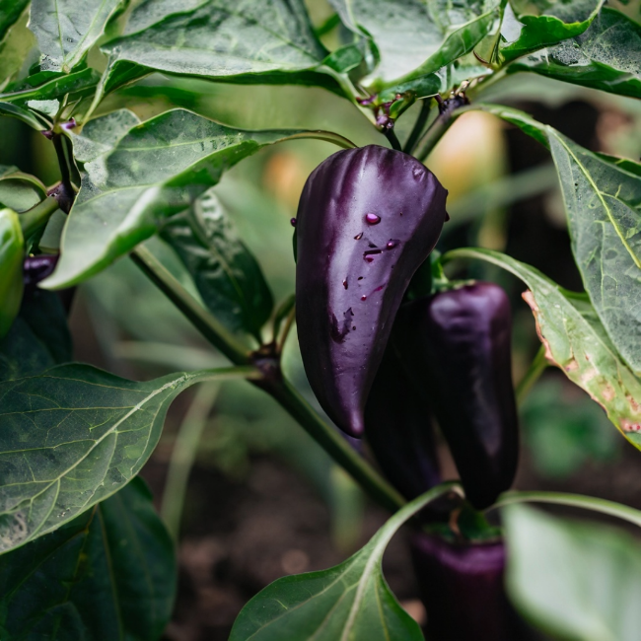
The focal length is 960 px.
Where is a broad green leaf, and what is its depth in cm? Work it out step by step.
Position in the image: (149, 186)
Edge pixels: (42, 284), (338, 136)
Size in the image = √((338 − 42)² + (284 − 136)²) = 331 px
Physical size ≈ 10.0 cm
Depth = focal length × physical size ÷ size in the image = 960 × 10.0 ÷ 331 = 29.0 cm
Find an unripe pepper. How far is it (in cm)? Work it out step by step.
Position in the image: (359, 267)
Edge pixels: (329, 415), (383, 147)
Size in the image = √((383 − 329)² + (415 − 147)²) = 273 px
Physical size ≈ 8.5 cm
Depth = focal length × physical size ÷ size in the image = 960 × 8.5 ÷ 273 = 29.9 cm
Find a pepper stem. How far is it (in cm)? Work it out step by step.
Position in the image: (271, 383)
Edge pixels: (131, 252), (399, 507)
Size in the image = √((399 − 131)² + (507 − 252)²) = 370 px
Physical size ≈ 14.7 cm
Depth = focal length × physical size ÷ size in the image = 960 × 14.7 ÷ 370 = 38.1 cm
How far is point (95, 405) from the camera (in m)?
0.336
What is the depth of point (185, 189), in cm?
27.8
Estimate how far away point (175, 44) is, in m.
0.309
